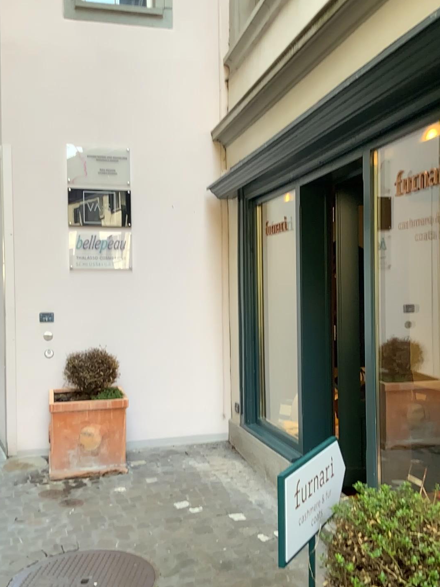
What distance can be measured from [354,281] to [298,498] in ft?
8.40

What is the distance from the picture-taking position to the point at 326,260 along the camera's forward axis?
422cm

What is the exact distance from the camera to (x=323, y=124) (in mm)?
3189

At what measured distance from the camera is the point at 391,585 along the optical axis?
1.59 m

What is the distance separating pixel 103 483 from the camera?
4610 millimetres

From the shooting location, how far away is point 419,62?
234 centimetres

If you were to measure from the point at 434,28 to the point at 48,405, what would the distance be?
3.79m

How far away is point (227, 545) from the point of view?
11.6ft

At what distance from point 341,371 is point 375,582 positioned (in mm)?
2651

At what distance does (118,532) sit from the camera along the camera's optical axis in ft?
12.4

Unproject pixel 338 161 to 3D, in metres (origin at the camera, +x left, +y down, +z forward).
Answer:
(-0.64, -0.71, 3.54)

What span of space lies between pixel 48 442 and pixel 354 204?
2.79 metres

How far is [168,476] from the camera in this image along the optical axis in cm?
473

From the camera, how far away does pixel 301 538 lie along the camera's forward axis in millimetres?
1745

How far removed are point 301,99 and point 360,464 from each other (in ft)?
7.55

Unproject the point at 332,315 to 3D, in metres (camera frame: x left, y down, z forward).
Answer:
(-0.74, 0.15, 4.30)

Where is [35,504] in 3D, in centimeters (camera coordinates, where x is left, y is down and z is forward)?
(118, 135, 425)
